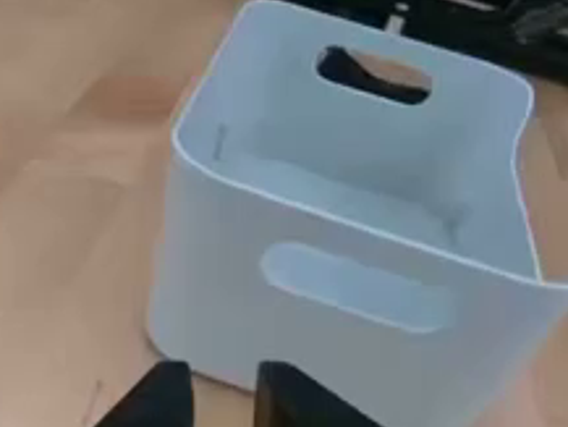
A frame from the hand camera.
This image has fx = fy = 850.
Estimate how far from the lens the spot at [472, 145] is. In centimetres, please. No need to be exact. Just the number. 44
the spot at [561, 305] or the spot at [503, 90] nearer to camera spot at [561, 305]
What's the camera depth reading for the spot at [503, 347]? In centimetres, please. No need to be exact. Just the number. 28
The spot at [276, 184] and the spot at [328, 310]: which of them is farther from the lens? spot at [276, 184]
Work out how far the spot at [200, 182] is from the camera's viewpoint. In centimetres, please. No need to be exact. Just the number. 26
Between the spot at [503, 90] and the spot at [561, 305], how far is it? In centimetres, please. No need to be exact. Just the number. 18
